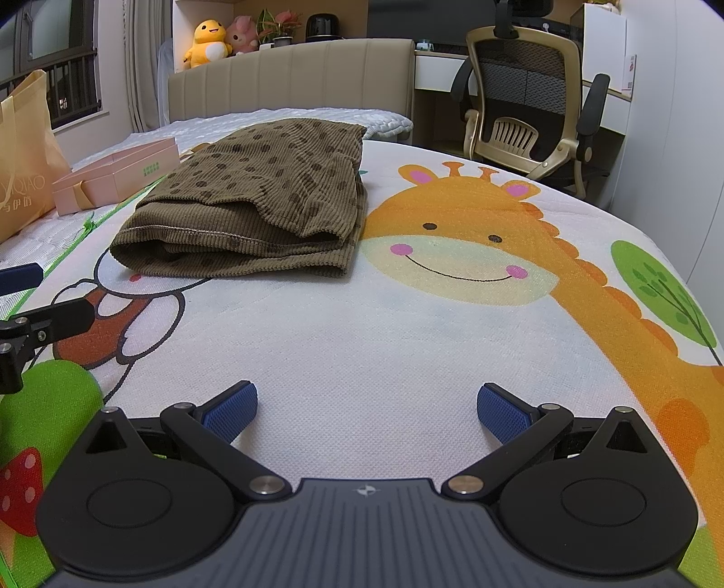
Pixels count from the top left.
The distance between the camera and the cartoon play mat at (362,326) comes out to 0.201 metres.
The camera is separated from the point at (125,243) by 0.245 metres.
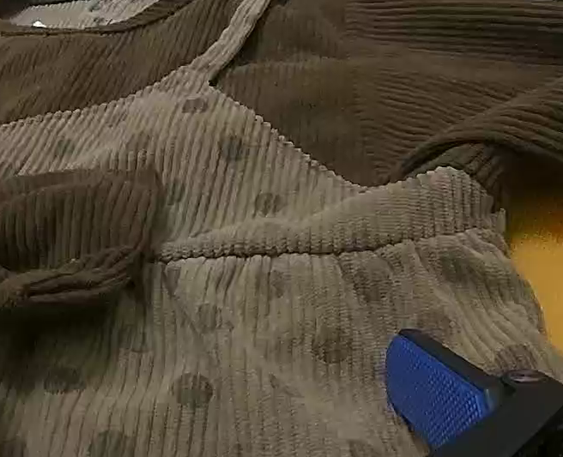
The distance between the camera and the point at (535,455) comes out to 0.081 metres.
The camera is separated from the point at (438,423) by 0.106 metres.
